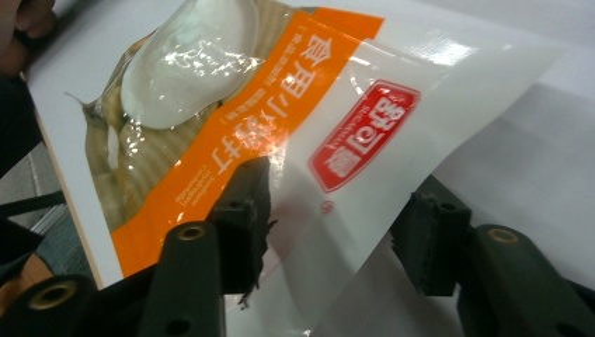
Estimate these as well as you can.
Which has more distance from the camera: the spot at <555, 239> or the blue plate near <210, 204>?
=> I can't find the blue plate in this picture.
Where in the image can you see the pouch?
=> <281, 120>
